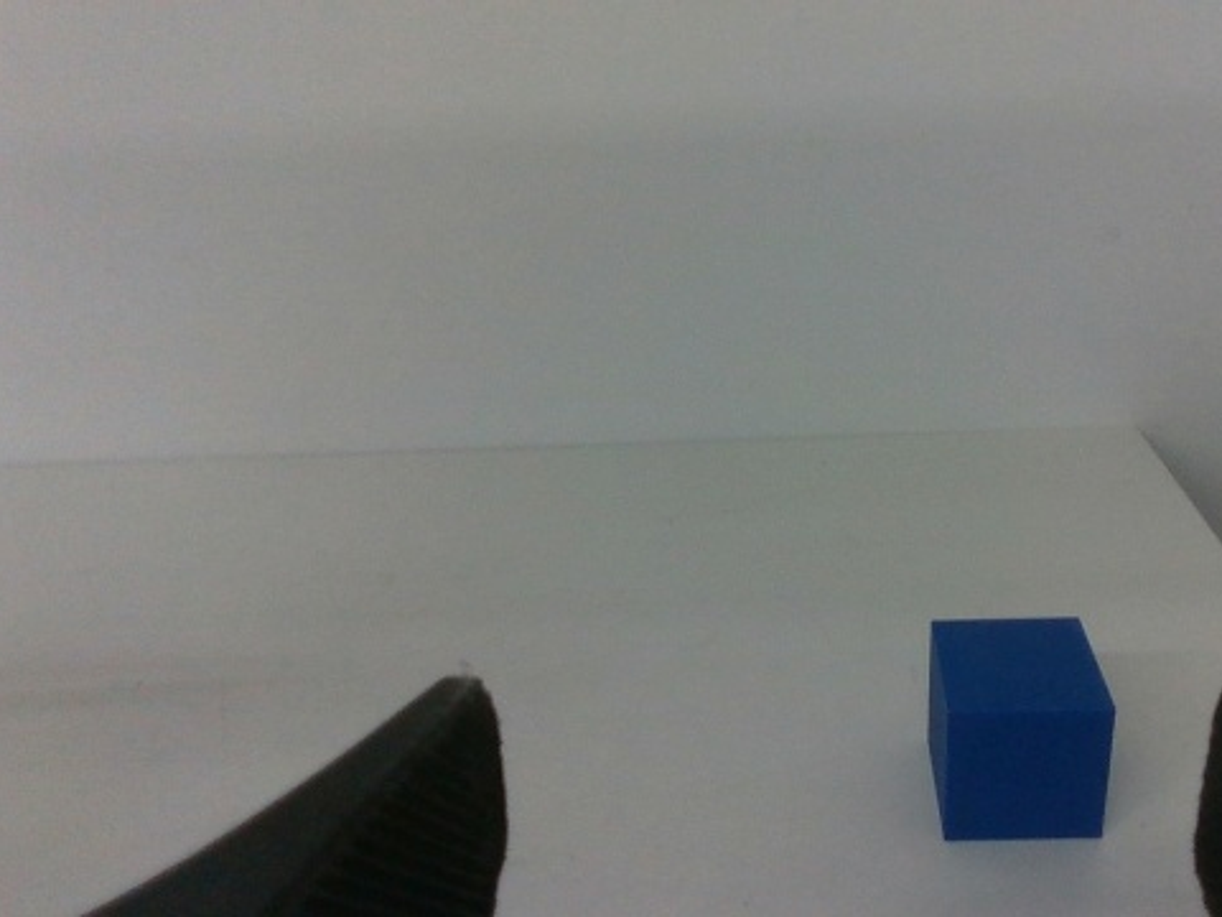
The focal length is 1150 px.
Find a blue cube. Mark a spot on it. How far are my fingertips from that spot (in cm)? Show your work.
Where the fingertips would meet: at (846, 774), depth: about 11.9 cm
Blue cube: at (1019, 727), depth: about 33.9 cm
Ahead = object depth - fingertip depth = 33.9 - 11.9 = 22.0 cm
Right of the fingertips: about 6.5 cm
Down from the fingertips: about 4.5 cm
Distance = sqrt(ahead^2 + right^2 + down^2) = sqrt(22.0^2 + 6.5^2 + 4.5^2) = 23.4 cm
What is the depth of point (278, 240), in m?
0.61
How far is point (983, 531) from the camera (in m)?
0.56
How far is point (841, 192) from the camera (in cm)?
60.0
